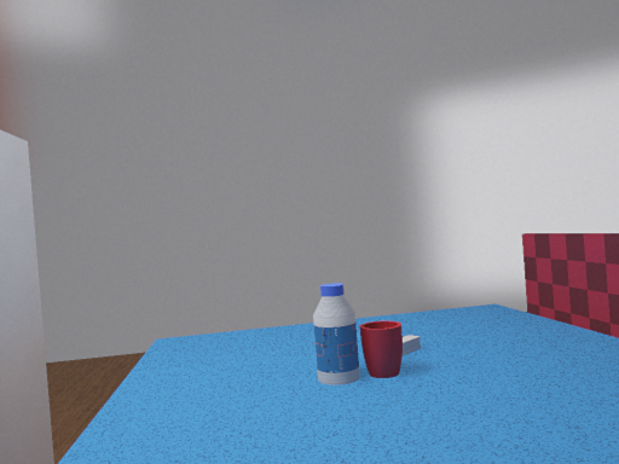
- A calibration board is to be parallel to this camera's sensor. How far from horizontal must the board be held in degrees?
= 89
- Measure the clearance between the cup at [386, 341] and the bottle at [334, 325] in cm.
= 0.5
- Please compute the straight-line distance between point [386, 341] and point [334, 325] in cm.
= 6.9
